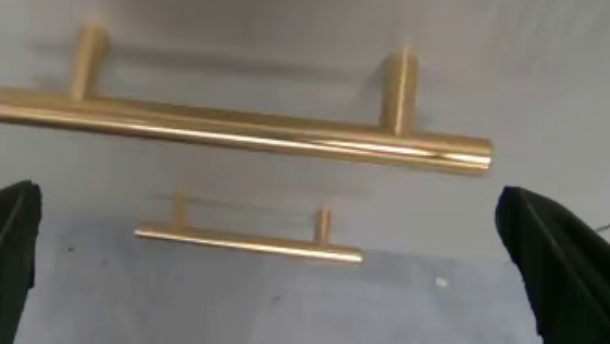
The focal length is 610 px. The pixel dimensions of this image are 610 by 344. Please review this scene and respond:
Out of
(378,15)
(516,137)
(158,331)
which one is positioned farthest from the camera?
(158,331)

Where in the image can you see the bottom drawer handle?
(244, 241)

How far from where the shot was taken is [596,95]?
8.55 inches

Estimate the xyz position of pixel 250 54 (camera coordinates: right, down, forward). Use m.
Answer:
(-0.019, -0.039, 0.203)

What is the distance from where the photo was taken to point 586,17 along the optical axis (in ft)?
0.572

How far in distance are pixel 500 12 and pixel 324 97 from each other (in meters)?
0.075

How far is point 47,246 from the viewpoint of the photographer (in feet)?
1.950

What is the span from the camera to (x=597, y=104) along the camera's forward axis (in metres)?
0.223

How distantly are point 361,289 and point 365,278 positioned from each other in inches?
0.45

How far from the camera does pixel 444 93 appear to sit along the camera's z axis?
0.717 feet

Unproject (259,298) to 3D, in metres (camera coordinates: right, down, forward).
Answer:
(-0.045, 0.125, 0.587)

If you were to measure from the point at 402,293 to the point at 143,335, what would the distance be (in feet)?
0.844

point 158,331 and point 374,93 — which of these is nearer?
point 374,93

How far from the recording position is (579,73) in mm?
203

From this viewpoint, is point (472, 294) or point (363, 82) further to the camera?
point (472, 294)

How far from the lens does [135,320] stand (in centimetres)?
57.5

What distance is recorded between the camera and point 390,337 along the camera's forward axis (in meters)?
0.586

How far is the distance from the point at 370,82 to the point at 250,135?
0.055 m
